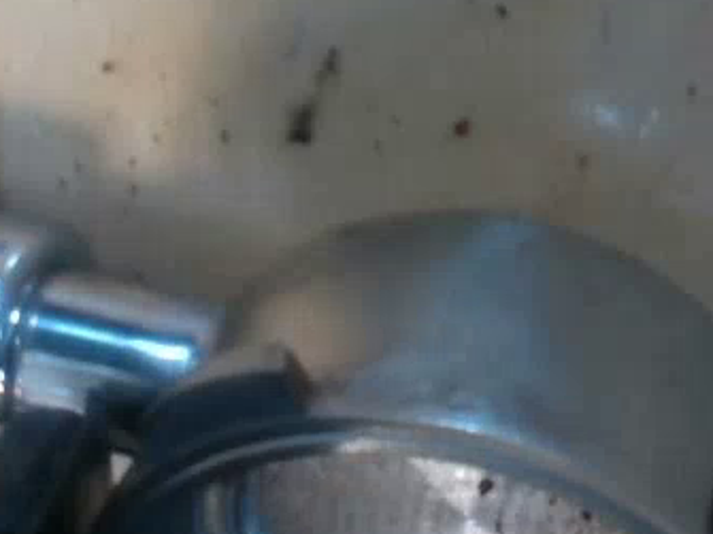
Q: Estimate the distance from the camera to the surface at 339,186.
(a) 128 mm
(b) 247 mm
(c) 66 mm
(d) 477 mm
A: a
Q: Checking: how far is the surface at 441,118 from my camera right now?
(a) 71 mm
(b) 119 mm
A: b
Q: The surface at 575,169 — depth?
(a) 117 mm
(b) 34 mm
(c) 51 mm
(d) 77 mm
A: a
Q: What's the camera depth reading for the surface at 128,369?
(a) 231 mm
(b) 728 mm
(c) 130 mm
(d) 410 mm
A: c
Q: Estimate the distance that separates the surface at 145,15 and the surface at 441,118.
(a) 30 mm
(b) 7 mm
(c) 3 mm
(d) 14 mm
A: a
